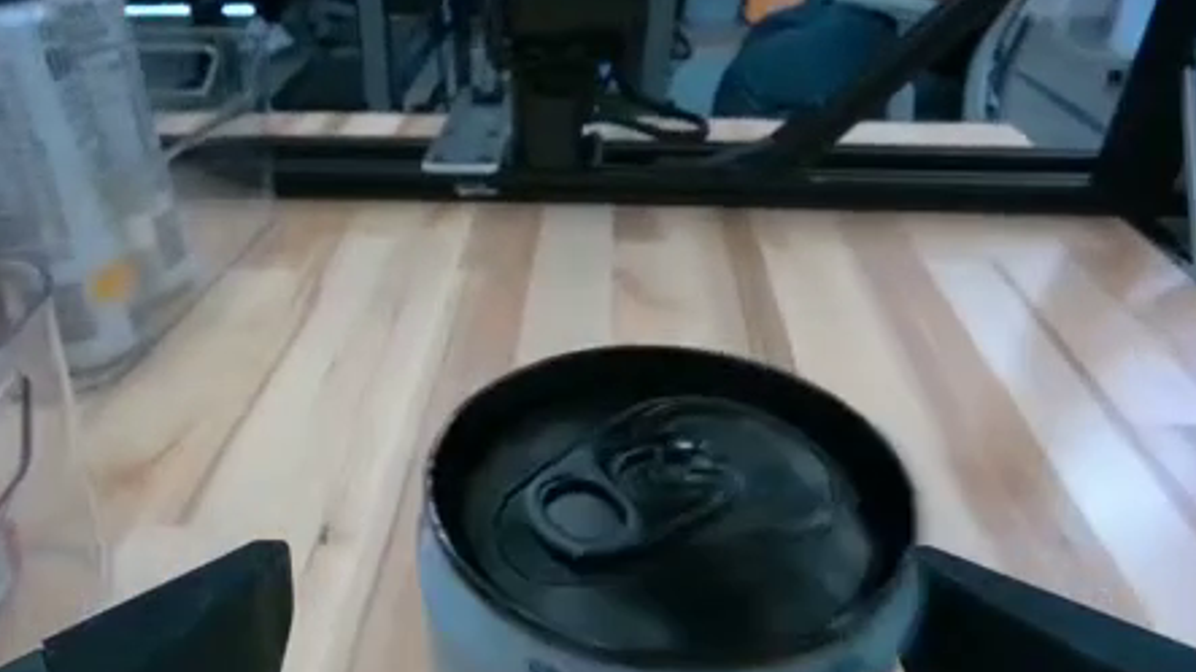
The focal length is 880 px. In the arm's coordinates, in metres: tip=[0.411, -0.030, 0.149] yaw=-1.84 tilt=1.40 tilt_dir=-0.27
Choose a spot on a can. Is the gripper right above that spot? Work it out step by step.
Can: at (670, 613)
Where the gripper would land: (596, 586)
Error right in the image ~ 0.005 m
Error up in the image ~ -0.021 m
Image right, in the arm's axes = (cos(yaw), sin(yaw)) = (cos(-1.84), sin(-1.84)) = (-0.266, -0.964)
Image up, in the arm's axes = (-sin(yaw), cos(yaw)) = (0.964, -0.266)
Move = error right * image right + error up * image up = 0.005 * (-0.266, -0.964) + (-0.021) * (0.964, -0.266) = (-0.022, 0.001) m
Target = tip + move = (0.411, -0.030) + (-0.022, 0.001) = (0.389, -0.029) m
Distance to move = sqrt((-0.022)**2 + 0.001**2) = 0.022 m
Lined up (within 0.02 m)? 0.022 >= 0.02, so no
